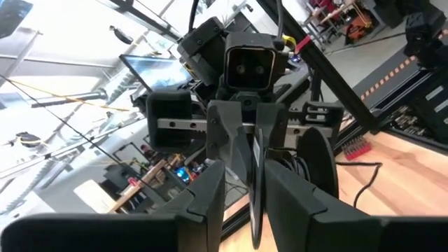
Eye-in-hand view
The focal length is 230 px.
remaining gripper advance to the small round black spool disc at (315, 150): 2.2 centimeters
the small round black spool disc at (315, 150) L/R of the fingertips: right
